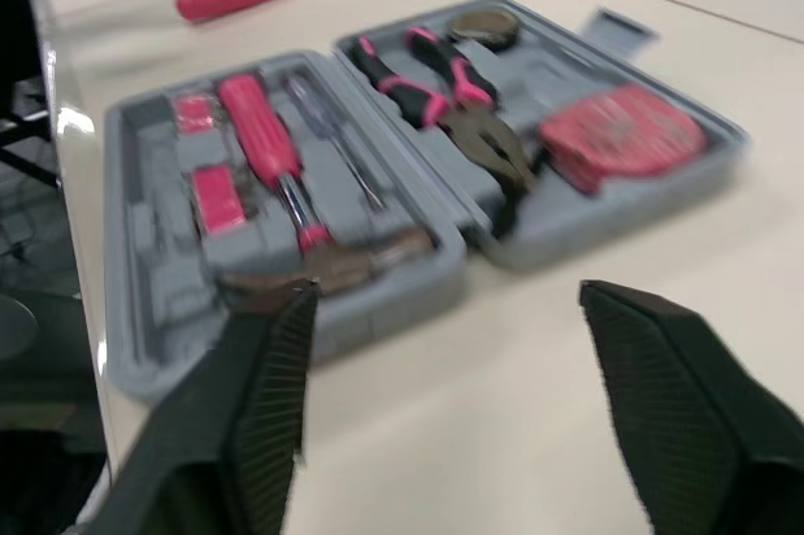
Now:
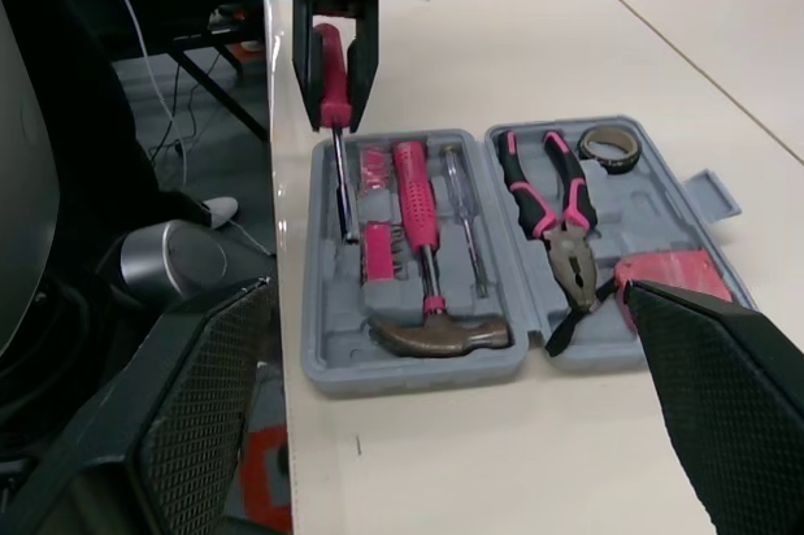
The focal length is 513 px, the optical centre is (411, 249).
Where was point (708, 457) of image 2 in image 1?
on the gripper
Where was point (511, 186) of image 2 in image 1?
[380, 86]
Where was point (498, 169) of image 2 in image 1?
[358, 75]
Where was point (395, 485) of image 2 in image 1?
[317, 517]
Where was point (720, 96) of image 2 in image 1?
out of view
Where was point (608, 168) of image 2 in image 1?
[490, 46]
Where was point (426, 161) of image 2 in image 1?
[265, 92]
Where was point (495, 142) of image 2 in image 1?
[346, 52]
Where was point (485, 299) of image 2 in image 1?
[384, 212]
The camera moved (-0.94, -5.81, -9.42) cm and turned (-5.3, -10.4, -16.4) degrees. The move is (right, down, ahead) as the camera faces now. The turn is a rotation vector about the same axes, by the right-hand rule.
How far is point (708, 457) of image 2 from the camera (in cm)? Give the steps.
Match in image 1: it moves with the camera, so can't triangulate
Depth by eye: about 7.7 cm
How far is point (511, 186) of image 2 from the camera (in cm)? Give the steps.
Match in image 1: (380, 86)
Lens distortion: small
With the camera's turn undone = (380, 86) rotated by (5.3, 10.4, 16.4) degrees = (530, 41)
Disparity in y = 41 - 186 = -145 px
Pixels from centre = 41 - 249 = -208 px
Depth = (focal length * move down - pixels from centre * move ahead) / disparity = (513 * (-5.81) - (-208) * (-9.42)) / (-145) = (-2980.53 - 1959.36) / (-145) = -4939.89 / (-145) = 34.1 cm
